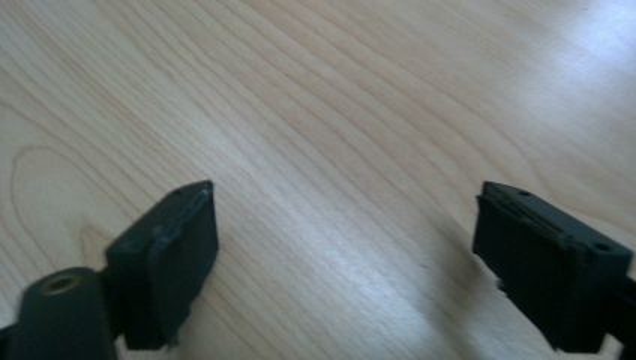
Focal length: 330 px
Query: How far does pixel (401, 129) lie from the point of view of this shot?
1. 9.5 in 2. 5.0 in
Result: 2
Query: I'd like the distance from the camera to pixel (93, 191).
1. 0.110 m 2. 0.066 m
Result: 1
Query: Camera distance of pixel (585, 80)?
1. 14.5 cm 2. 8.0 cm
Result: 1
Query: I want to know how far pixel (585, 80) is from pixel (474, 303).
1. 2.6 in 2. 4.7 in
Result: 2
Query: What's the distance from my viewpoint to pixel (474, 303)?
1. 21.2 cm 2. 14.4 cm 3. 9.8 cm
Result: 3
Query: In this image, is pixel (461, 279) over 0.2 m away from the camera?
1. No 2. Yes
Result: 1
